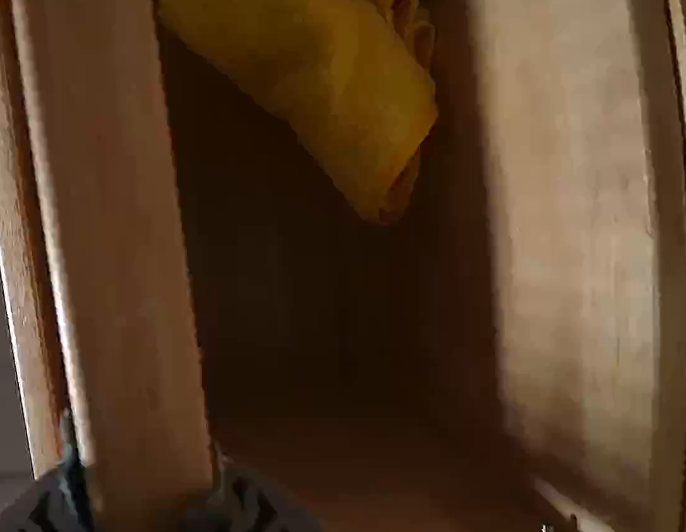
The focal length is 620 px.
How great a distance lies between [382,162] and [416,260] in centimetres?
9.3

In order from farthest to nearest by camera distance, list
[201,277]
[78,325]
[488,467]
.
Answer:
[201,277] > [488,467] > [78,325]

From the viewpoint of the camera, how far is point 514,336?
0.945 feet

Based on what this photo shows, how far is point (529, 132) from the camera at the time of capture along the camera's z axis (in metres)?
0.257

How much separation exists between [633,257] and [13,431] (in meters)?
1.065

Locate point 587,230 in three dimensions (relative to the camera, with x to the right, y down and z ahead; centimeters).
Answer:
(8.5, -1.2, 23.1)

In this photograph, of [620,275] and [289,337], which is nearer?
[620,275]

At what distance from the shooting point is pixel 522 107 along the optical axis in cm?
25.8

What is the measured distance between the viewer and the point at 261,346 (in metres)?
0.504

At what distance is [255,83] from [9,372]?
87.9 centimetres

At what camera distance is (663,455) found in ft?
0.667

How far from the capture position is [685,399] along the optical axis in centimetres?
20.1

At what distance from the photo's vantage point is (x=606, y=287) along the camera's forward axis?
0.224m

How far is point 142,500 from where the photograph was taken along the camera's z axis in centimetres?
10.5

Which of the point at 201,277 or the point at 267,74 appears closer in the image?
the point at 267,74

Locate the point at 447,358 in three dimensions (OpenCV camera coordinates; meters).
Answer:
(0.059, 0.051, 0.358)

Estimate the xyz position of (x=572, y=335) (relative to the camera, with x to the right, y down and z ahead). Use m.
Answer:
(0.086, 0.026, 0.246)

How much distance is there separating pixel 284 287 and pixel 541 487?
27.4 centimetres

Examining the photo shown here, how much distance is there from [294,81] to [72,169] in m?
0.229

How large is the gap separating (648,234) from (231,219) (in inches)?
13.27

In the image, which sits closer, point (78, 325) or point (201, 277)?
point (78, 325)

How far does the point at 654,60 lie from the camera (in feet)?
0.625

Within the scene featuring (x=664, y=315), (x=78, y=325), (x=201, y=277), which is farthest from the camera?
(x=201, y=277)
